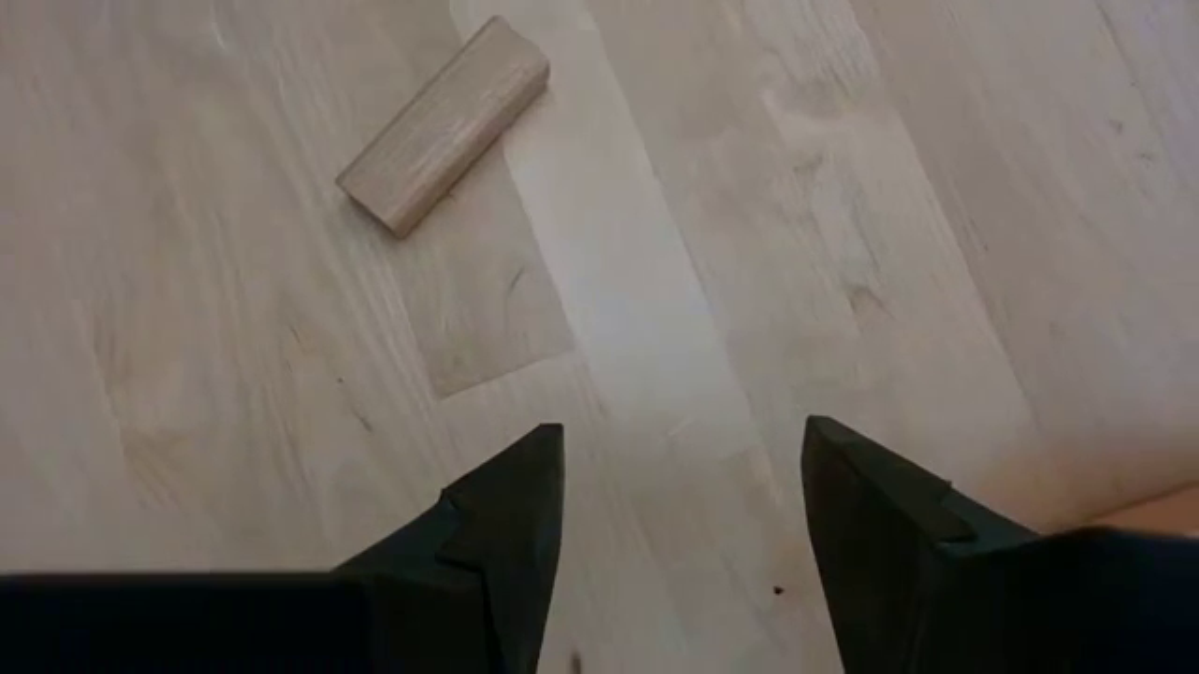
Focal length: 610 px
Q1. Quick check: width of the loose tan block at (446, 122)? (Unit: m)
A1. 0.027m.

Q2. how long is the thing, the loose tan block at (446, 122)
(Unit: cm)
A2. 7.6cm.

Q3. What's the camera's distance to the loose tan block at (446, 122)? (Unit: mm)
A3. 191mm.

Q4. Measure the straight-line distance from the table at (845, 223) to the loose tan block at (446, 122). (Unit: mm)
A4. 139mm.

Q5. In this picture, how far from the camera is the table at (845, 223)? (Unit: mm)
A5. 212mm.

